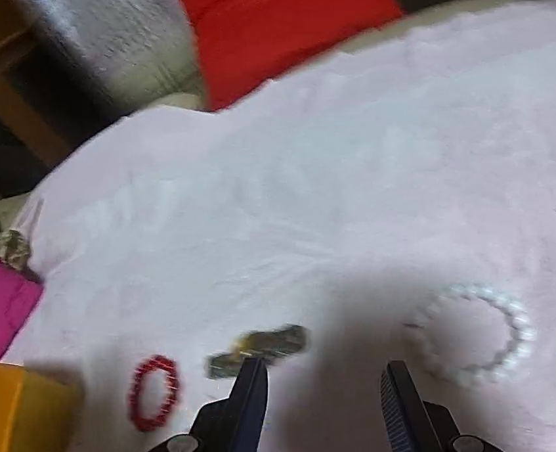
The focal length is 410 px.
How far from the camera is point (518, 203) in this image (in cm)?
21.9

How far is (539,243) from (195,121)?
583 millimetres

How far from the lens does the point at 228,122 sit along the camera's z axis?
0.582m

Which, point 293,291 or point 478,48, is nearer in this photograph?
point 293,291

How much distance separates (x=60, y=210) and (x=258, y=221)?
0.535 metres

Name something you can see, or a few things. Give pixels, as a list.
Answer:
- white bracelet [478,336]

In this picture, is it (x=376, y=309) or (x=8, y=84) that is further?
(x=8, y=84)

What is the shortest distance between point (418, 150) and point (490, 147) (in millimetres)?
59

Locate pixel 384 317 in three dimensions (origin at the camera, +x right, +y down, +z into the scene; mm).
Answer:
(61, 52, 223)

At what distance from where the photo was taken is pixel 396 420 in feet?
0.294

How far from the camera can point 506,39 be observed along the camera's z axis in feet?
1.127

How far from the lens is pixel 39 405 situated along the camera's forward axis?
30.2 cm

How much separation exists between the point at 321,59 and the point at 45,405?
24.66 inches

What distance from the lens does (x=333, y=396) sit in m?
0.206

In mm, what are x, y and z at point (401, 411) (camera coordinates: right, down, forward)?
(29, 44, 86)

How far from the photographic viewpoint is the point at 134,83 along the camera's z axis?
1.040 m

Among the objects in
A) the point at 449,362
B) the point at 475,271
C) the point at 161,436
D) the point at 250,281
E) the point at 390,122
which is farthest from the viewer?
the point at 390,122

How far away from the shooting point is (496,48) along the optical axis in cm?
34.0
